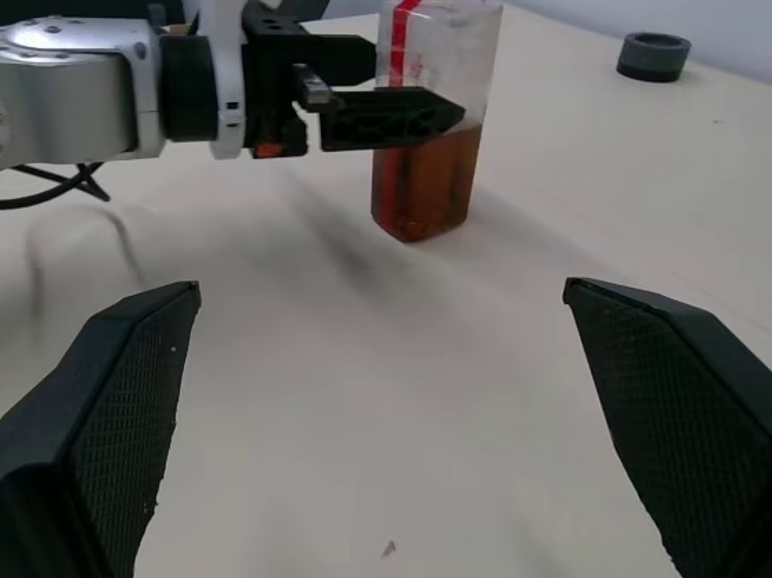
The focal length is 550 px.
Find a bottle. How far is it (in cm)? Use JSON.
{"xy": [439, 32], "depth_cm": 25.6}
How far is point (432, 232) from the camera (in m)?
0.33
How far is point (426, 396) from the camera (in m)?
0.24
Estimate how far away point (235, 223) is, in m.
0.35
